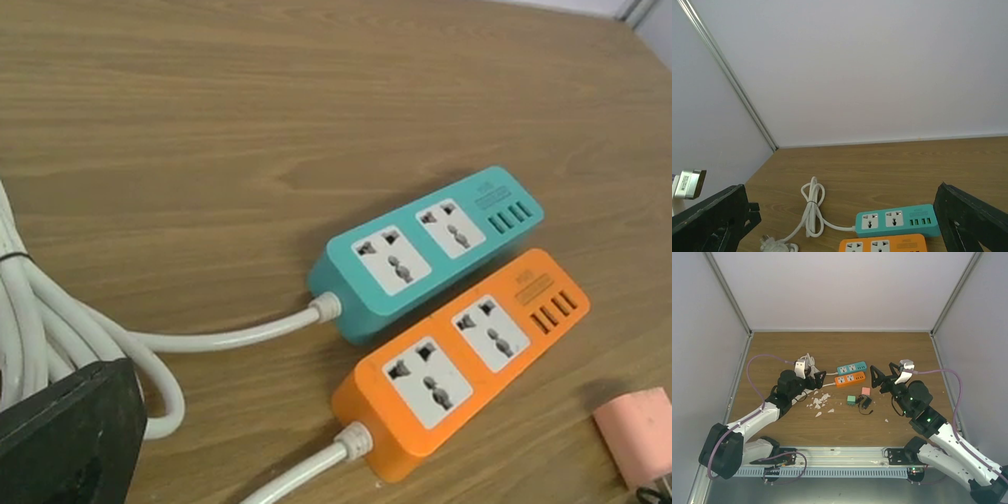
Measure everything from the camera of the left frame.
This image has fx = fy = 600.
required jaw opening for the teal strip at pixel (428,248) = 0.05 metres
